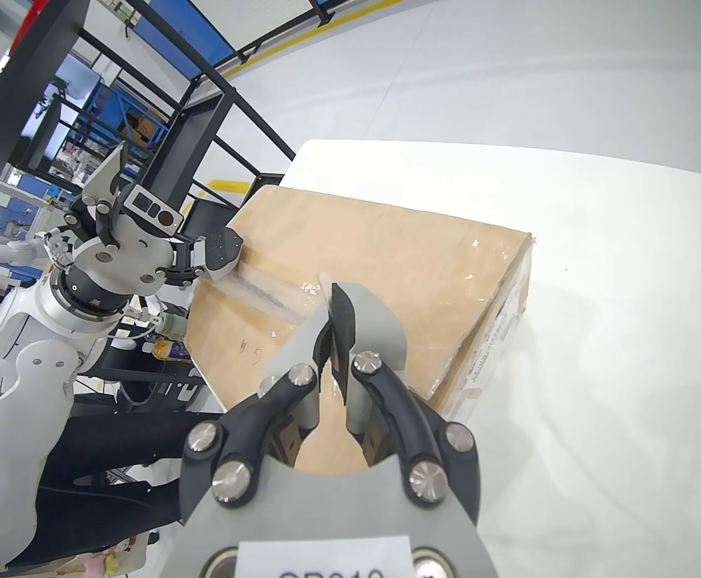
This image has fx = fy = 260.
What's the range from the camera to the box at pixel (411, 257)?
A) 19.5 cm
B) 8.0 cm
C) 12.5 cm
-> A
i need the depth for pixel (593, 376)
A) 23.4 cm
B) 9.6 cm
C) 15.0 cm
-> A
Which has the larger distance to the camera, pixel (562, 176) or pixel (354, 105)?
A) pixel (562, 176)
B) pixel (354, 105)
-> B
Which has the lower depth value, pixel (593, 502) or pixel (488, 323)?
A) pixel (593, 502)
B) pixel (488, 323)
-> B
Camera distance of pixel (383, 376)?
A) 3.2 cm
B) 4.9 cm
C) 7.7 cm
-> C
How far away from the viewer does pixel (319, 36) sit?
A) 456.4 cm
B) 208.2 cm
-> B
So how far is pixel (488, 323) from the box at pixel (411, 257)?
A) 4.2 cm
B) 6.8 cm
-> B
